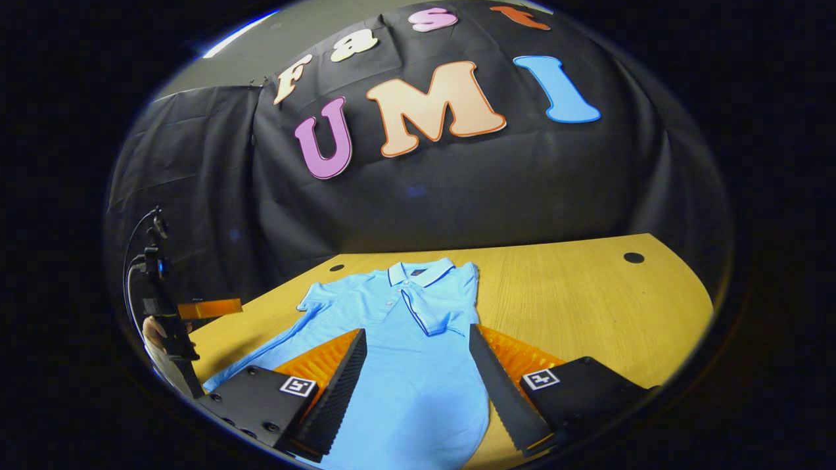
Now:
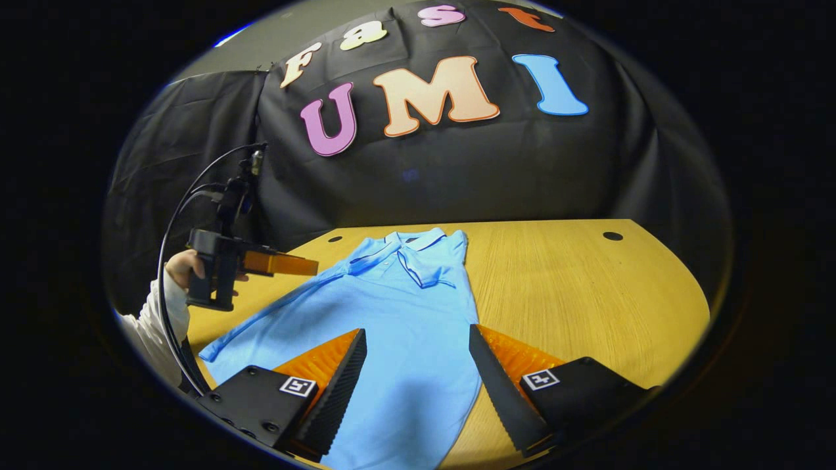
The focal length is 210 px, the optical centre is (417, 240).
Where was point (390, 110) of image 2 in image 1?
[386, 126]
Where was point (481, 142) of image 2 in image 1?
[488, 158]
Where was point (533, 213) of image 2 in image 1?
[547, 234]
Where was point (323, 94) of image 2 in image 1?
[316, 111]
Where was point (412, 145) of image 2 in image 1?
[412, 165]
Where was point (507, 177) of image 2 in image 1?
[518, 196]
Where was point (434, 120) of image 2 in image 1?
[435, 136]
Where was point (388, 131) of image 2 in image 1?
[386, 150]
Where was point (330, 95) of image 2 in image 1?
[323, 112]
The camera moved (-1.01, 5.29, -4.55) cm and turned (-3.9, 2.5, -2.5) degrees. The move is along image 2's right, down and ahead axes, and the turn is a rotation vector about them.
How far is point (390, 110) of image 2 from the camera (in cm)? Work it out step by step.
Same point in image 1: (386, 126)
Lens distortion: too large to triangulate
Estimated depth ≈ 55.6 cm
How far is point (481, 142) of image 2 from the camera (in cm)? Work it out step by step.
Same point in image 1: (488, 158)
Lens distortion: too large to triangulate
Estimated depth ≈ 51.6 cm
